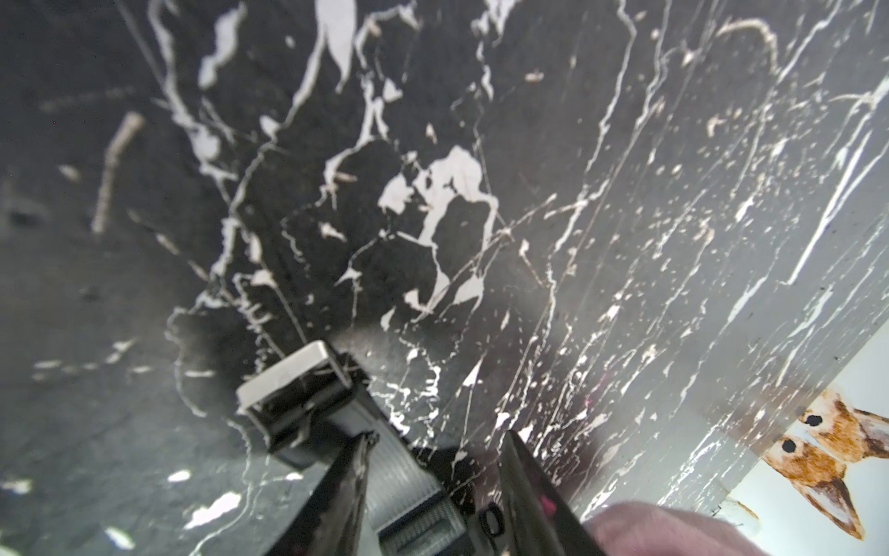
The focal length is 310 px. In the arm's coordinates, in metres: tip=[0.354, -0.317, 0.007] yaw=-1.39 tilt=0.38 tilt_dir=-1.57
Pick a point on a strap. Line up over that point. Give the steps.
Strap: at (395, 487)
Going straight down, the gripper lands at: (425, 416)
Offset right in the picture ~ -0.013 m
Offset up in the picture ~ -0.017 m
Picture right, in the arm's axes = (cos(yaw), sin(yaw)) = (cos(-1.39), sin(-1.39)) = (0.180, -0.984)
Picture up, in the arm's axes = (-sin(yaw), cos(yaw)) = (0.984, 0.180)
Move = offset right * picture right + offset up * picture up = -0.013 * (0.180, -0.984) + (-0.017) * (0.984, 0.180) = (-0.019, 0.010) m
New position = tip + move = (0.354, -0.317) + (-0.019, 0.010) = (0.335, -0.307) m
Length of the move = sqrt((-0.019)**2 + 0.010**2) = 0.021 m
Lined up already (within 0.02 m)? 0.021 >= 0.02, so no
